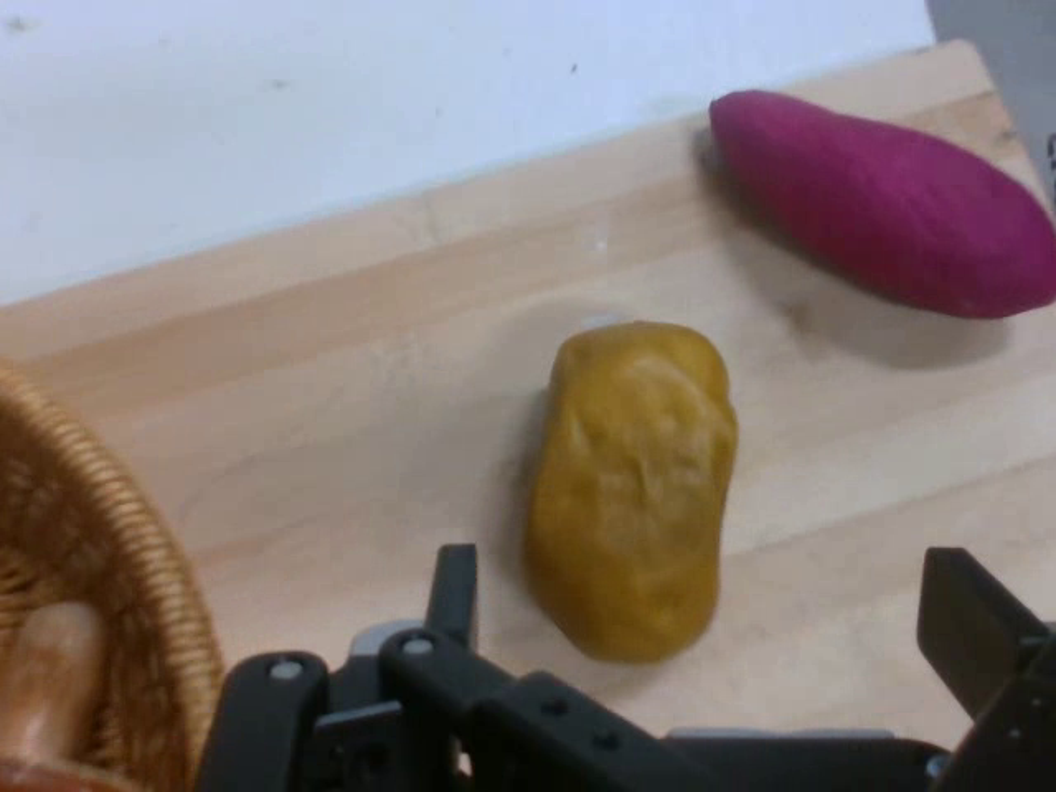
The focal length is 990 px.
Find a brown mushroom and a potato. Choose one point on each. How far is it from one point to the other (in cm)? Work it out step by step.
Brown mushroom: at (50, 687), depth ≈ 24.6 cm
Potato: at (636, 485), depth ≈ 26.2 cm
Offset across the image ≈ 15.3 cm
Depth offset = 26.2 − 24.6 = 1.6 cm
Total distance = √(offset across the image² + depth offset²) = √(15.3² + 1.6²) = 15.4 cm
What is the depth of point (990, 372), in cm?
31.9
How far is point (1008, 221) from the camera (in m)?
0.296
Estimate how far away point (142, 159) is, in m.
0.330
